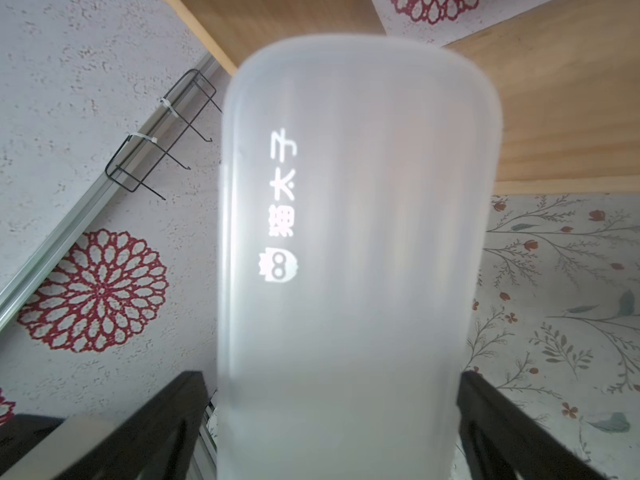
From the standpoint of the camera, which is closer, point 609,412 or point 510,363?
point 609,412

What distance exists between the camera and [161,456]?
8.3 cm

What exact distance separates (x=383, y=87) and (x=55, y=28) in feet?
1.982

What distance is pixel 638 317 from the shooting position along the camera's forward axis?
0.838ft

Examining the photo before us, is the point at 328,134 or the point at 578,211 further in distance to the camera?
the point at 578,211

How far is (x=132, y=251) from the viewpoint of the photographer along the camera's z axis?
52.1 cm

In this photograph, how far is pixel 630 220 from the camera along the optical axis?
11.60 inches

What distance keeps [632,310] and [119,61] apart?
2.555 ft

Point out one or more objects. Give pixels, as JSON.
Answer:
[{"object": "frosted clear pencil case", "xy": [354, 249]}]

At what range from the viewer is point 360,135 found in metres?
0.075

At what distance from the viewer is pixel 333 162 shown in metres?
0.077

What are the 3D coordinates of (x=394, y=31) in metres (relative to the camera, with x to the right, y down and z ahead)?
(0.138, -0.359, 0.484)

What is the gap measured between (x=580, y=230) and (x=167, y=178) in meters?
0.667

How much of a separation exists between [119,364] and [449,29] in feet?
2.700

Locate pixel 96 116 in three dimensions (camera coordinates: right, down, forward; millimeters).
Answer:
(-376, -194, 461)

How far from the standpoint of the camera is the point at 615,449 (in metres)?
0.228

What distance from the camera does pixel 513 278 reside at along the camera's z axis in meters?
0.340

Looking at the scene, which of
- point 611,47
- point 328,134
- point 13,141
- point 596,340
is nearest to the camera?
point 328,134
